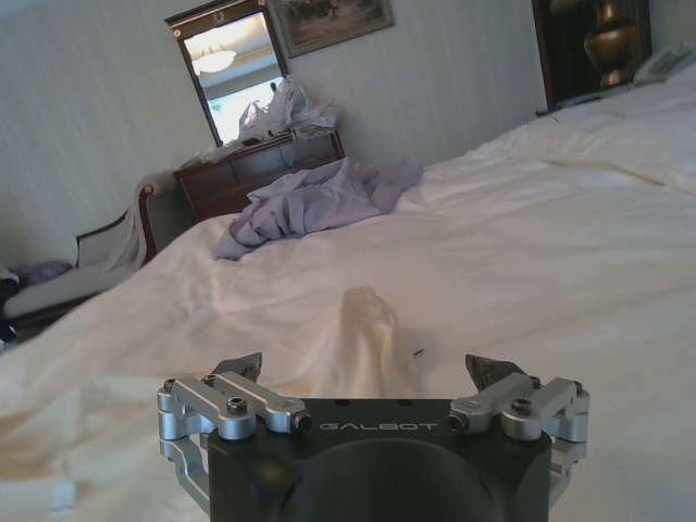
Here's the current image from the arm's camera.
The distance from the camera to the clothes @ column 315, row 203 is 93 centimetres.
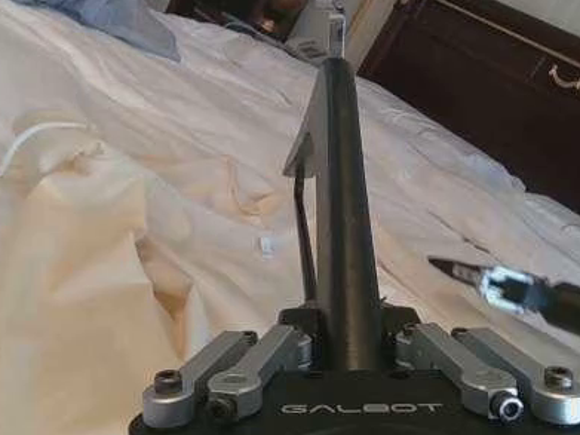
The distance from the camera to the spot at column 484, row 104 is 219 centimetres.
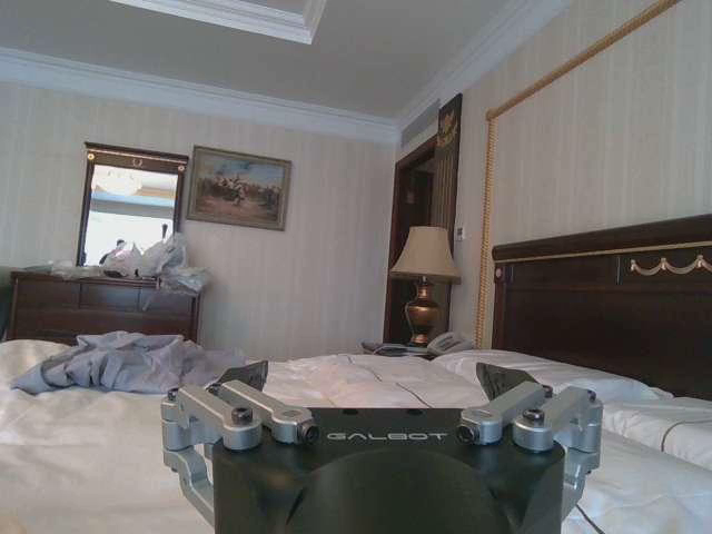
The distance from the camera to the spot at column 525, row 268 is 202 centimetres.
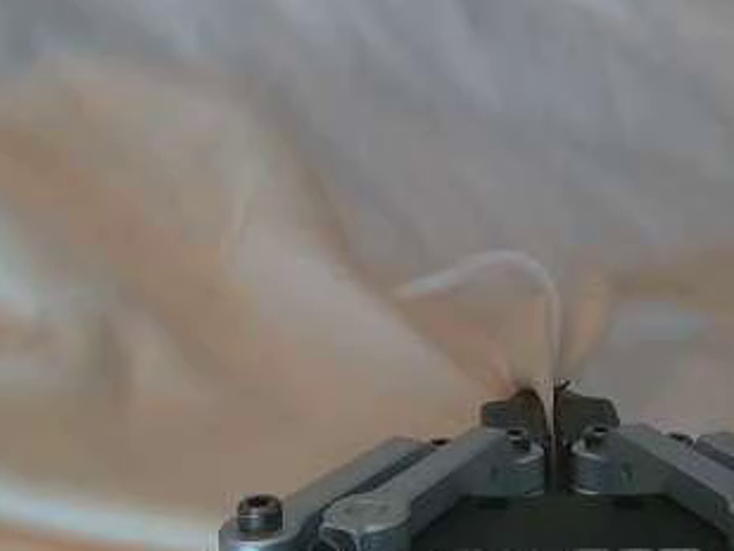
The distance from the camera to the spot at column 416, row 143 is 47 centimetres.
